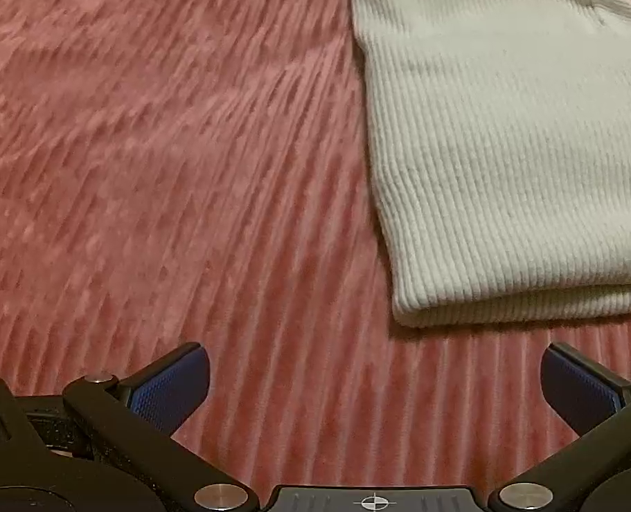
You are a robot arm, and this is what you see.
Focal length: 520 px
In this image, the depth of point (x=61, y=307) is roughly 0.253 m.
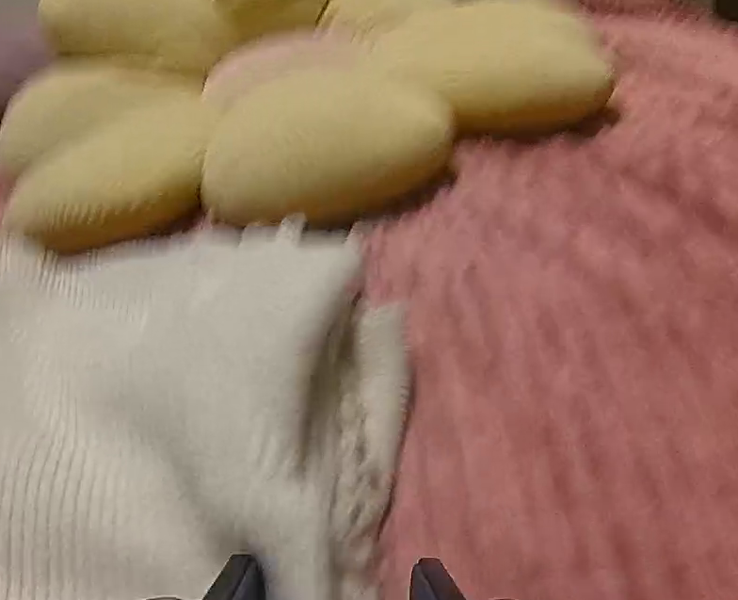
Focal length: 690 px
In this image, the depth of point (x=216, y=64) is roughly 0.614 m.
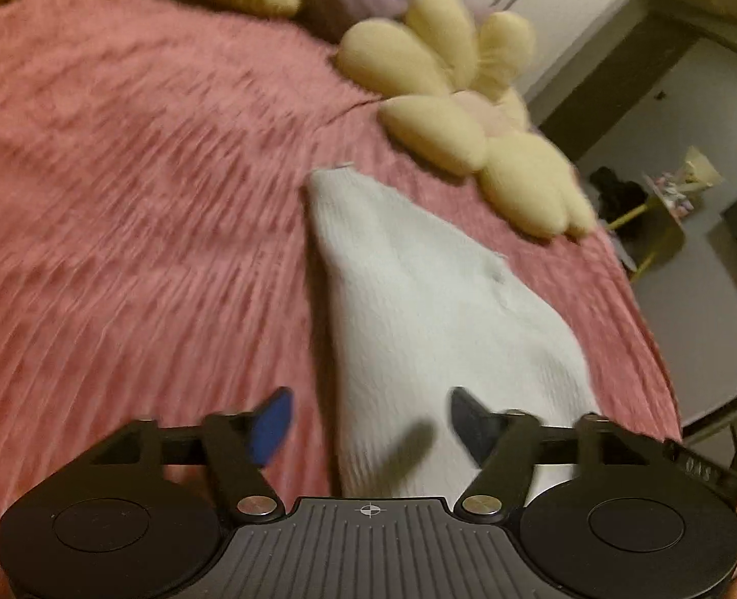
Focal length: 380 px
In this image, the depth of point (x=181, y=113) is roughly 0.279 m.
